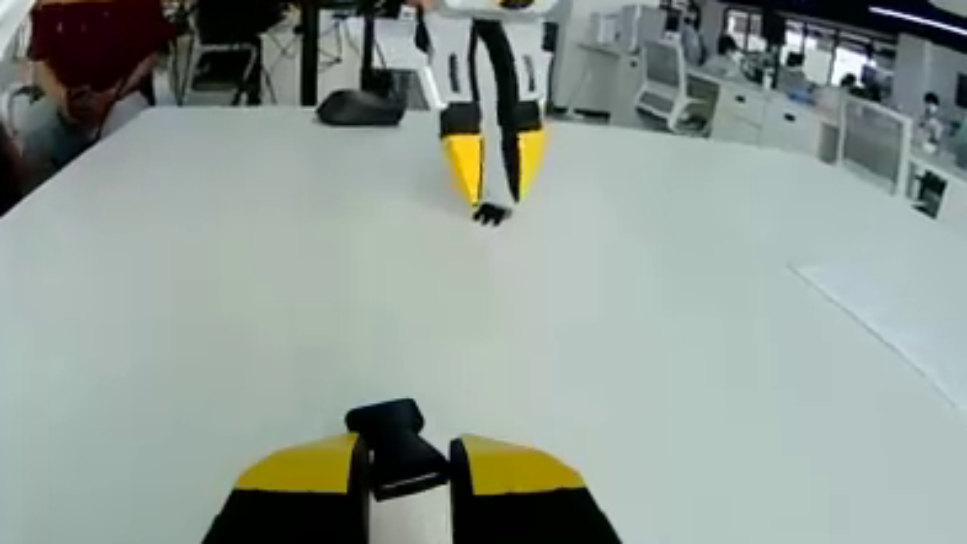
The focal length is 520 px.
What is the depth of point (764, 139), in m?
2.260
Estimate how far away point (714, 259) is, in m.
0.321
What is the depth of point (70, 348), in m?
0.184
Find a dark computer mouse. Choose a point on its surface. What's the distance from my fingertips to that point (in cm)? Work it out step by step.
Where the fingertips would meet: at (456, 427), depth ≈ 12.8 cm
Dark computer mouse: at (353, 109), depth ≈ 57.7 cm
Ahead = object depth - fingertip depth = 57.7 - 12.8 = 44.9 cm
Right of the fingertips ≈ -8.0 cm
Down from the fingertips ≈ -17.6 cm
Straight-line distance = √(ahead² + right² + down²) = √(44.9² + (-8.0)² + (-17.6)²) = 48.9 cm
